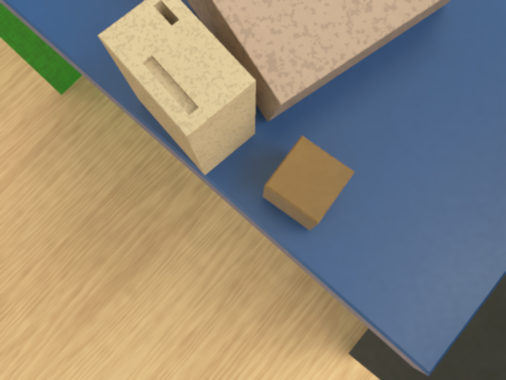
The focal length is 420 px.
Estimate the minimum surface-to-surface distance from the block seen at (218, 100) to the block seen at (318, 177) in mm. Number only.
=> 30
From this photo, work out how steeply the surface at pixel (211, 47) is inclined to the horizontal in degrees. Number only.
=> 0
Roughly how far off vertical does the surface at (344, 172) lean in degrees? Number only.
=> 90
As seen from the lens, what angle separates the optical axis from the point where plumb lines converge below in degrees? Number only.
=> 11
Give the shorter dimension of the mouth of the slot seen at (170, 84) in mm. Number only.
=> 6
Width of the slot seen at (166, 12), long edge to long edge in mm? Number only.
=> 5
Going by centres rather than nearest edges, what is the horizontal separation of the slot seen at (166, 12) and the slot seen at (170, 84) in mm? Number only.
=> 39
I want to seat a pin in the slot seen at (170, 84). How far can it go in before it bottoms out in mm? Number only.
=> 3
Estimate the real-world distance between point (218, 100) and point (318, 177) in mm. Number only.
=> 74
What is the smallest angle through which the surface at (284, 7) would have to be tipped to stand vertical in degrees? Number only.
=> 78
